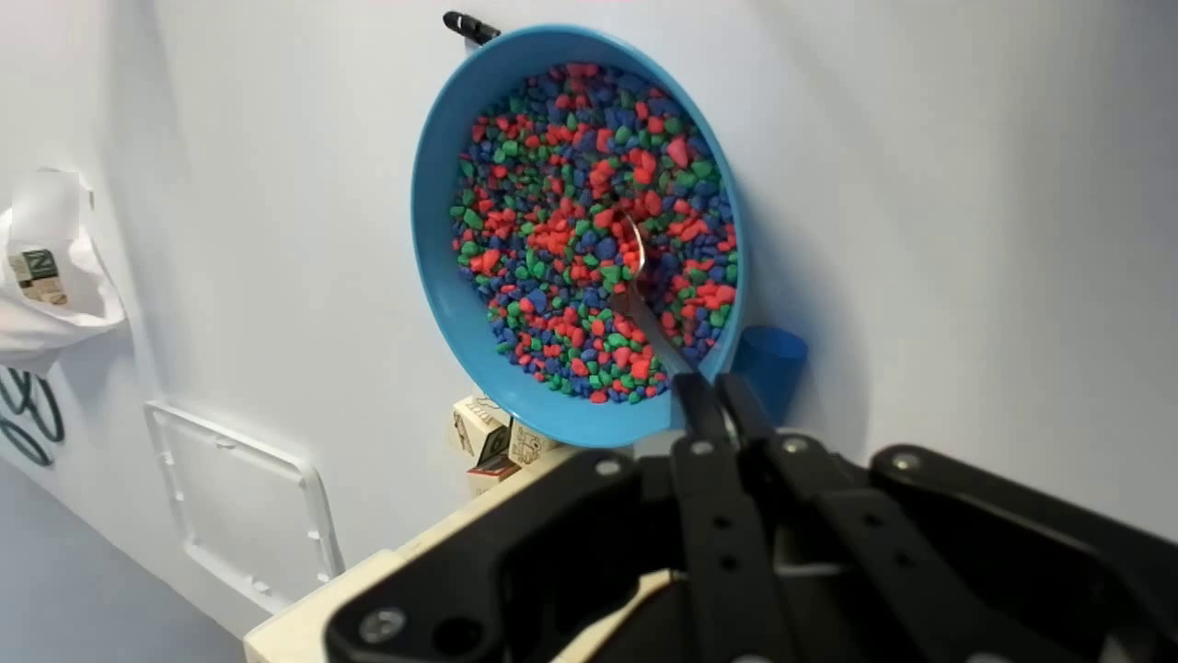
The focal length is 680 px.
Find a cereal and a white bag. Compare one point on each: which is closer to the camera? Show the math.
Cereal: at (552, 267), depth ~ 32.9 cm
White bag: at (63, 305), depth ~ 79.2 cm
Depths: 32.9 < 79.2
Closer: cereal
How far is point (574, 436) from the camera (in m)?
0.309
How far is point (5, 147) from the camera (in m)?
0.874
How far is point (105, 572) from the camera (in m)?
1.028
